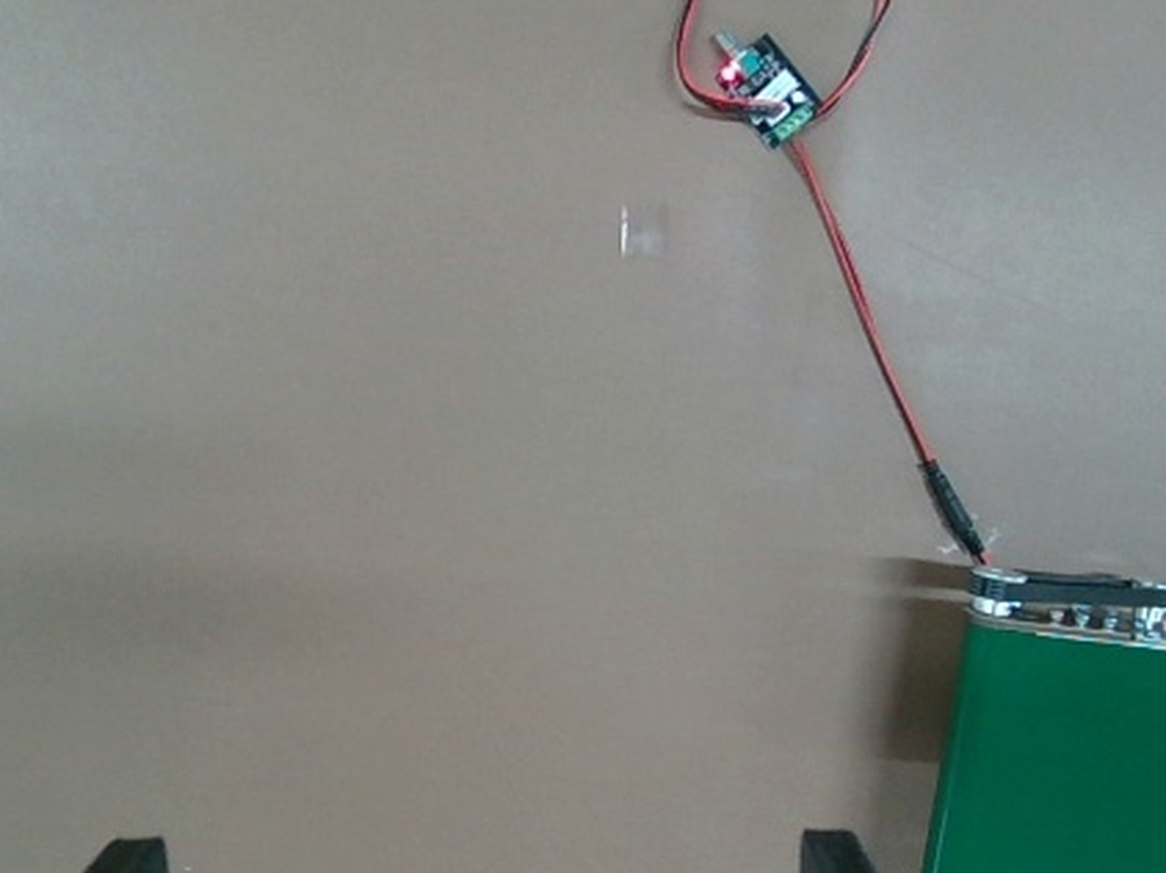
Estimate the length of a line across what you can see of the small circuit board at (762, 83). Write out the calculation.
True size ≈ 6.4 cm
Edges: (723, 34), (799, 129)
Size in pixels = √((799 - 723)² + (129 - 34)²) = 122 px
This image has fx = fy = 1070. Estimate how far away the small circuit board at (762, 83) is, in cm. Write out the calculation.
Distance = focal length × true size / size in pixels = 1070 × 6.4 / 122 = 56.1 cm
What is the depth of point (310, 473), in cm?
58.0
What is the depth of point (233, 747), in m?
0.597
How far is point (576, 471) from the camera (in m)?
0.586
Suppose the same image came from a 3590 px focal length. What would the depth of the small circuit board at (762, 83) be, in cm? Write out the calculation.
Distance = focal length × true size / size in pixels = 3590 × 6.4 / 122 = 188.3 cm
